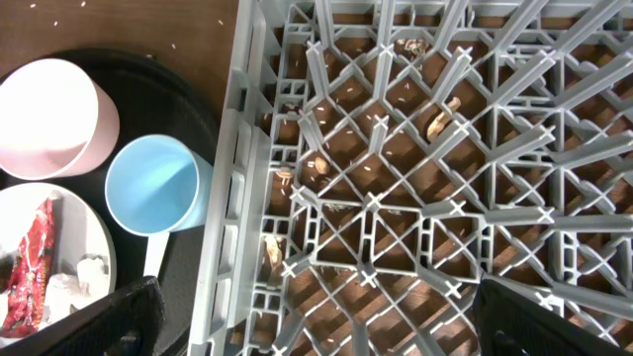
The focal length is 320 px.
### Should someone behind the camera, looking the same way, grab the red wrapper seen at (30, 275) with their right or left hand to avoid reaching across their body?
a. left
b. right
a.

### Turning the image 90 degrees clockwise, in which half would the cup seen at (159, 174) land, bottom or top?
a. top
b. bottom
a.

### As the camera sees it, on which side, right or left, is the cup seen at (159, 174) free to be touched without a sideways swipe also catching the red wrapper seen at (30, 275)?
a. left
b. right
b.

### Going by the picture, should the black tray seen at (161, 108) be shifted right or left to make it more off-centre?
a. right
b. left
b.

